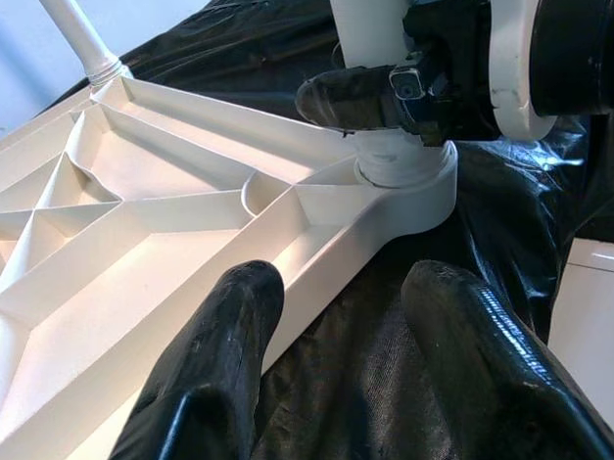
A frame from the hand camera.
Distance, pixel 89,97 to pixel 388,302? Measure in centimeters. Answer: 40.5 cm
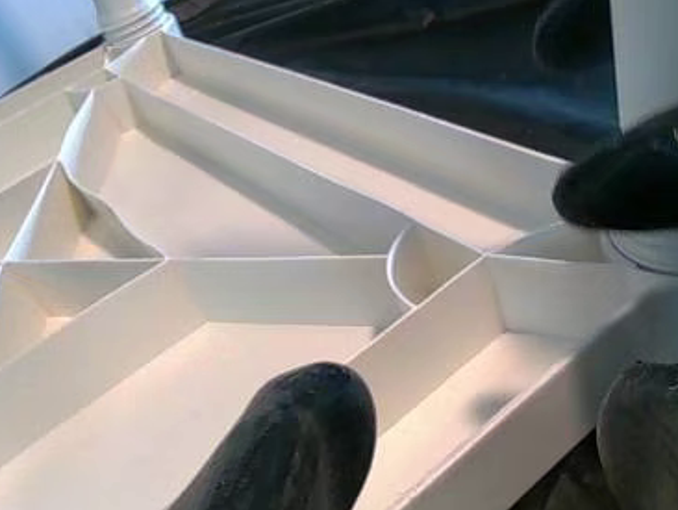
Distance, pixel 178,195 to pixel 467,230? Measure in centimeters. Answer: 16.3 cm
